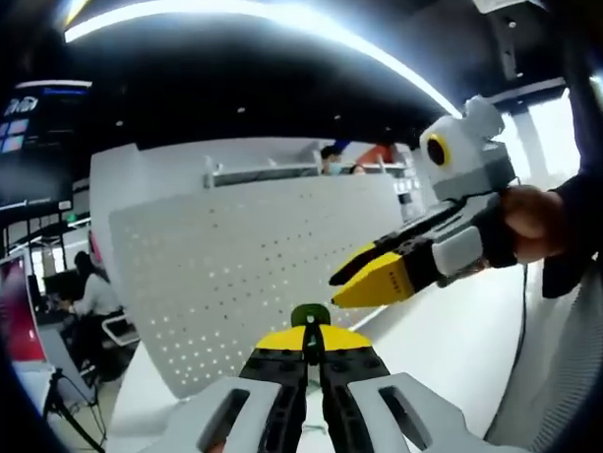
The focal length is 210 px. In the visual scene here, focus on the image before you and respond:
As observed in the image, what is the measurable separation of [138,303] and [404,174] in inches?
198.83

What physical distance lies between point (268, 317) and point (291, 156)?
321.9 centimetres

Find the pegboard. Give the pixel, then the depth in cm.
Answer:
[256,273], 35.8 cm

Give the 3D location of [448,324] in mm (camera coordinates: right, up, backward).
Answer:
(308, -207, -325)

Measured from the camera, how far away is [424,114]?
3417mm

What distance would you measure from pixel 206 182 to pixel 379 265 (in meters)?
2.895

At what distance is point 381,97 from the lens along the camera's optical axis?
9.065 ft

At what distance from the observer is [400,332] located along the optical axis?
1.228ft

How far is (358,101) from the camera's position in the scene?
278.5 cm

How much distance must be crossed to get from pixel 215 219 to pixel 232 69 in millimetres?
2225

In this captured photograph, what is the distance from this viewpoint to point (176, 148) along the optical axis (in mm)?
2411

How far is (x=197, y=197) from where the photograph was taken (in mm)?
319

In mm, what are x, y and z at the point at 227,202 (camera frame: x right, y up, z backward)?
(-128, 42, -346)

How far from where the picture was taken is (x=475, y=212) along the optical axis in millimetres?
97

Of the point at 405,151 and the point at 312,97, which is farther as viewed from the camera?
the point at 405,151

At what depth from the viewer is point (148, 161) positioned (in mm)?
2189

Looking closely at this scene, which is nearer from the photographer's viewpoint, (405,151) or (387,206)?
(387,206)

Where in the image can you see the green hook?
(310, 314)
